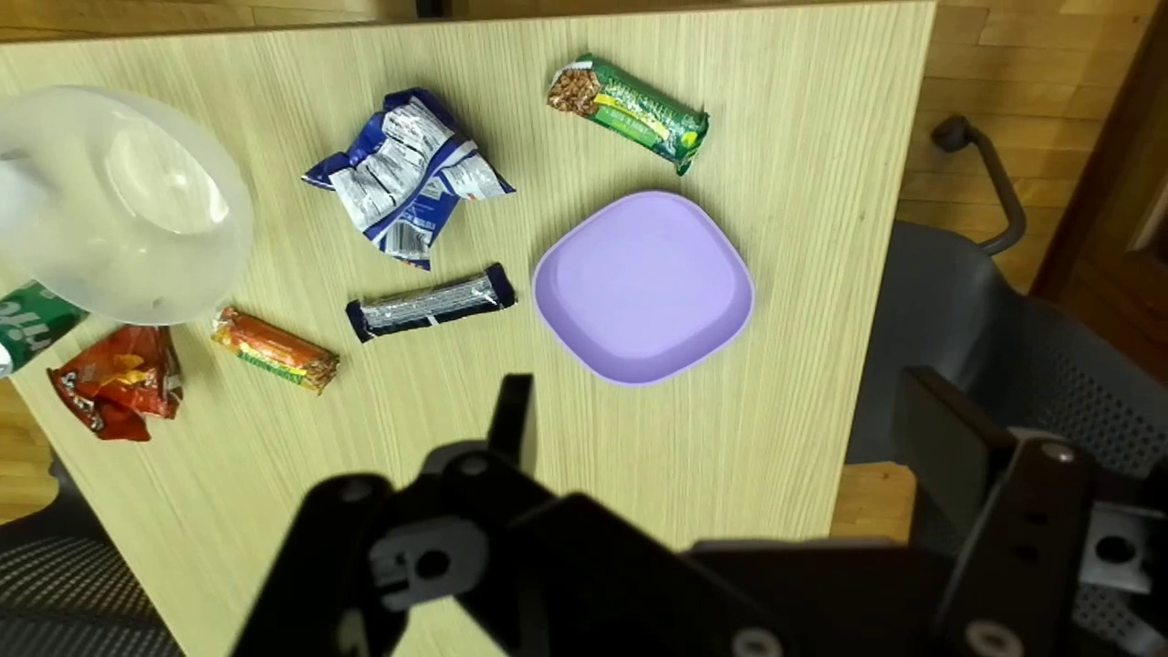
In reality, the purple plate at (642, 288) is 18.4 cm wide.
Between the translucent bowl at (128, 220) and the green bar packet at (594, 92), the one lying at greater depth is the translucent bowl.
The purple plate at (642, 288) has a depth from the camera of 64.1 cm.
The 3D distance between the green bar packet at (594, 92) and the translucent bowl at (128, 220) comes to 44.5 cm.
